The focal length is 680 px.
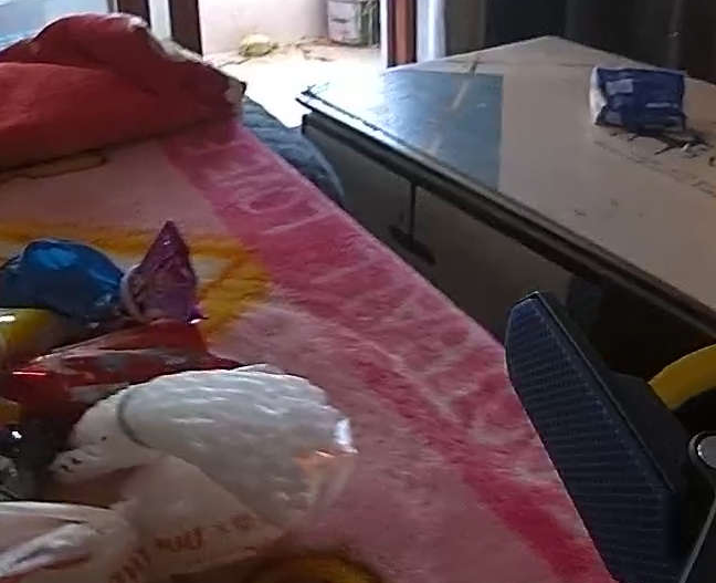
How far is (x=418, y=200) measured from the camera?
963mm

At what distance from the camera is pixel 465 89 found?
1.158 meters

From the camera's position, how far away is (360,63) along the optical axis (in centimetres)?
279.4

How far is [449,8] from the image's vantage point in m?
1.815

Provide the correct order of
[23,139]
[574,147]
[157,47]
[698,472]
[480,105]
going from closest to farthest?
[698,472], [23,139], [157,47], [574,147], [480,105]

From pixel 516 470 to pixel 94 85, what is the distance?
0.496 meters

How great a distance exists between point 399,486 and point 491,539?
0.154 feet

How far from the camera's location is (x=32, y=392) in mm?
260

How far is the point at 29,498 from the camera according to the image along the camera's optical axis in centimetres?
24.1

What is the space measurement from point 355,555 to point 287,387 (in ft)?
0.308

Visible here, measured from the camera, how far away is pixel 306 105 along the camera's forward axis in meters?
1.122

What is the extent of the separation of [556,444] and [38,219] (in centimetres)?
44.7

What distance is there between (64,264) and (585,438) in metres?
0.303

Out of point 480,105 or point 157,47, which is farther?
point 480,105

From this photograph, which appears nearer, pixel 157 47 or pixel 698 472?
pixel 698 472

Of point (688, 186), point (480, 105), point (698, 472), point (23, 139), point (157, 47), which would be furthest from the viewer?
point (480, 105)

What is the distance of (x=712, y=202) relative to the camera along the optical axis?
77.7 centimetres

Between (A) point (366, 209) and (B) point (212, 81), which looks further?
(A) point (366, 209)

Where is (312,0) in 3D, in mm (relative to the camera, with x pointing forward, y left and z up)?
(2880, 185, 1305)

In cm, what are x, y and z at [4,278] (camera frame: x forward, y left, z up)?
(32.9, 18.5, 0.1)

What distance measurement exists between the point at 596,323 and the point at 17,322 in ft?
2.012

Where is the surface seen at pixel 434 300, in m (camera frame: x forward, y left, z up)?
(0.396, -0.045, -0.006)

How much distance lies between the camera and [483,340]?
36.7 centimetres
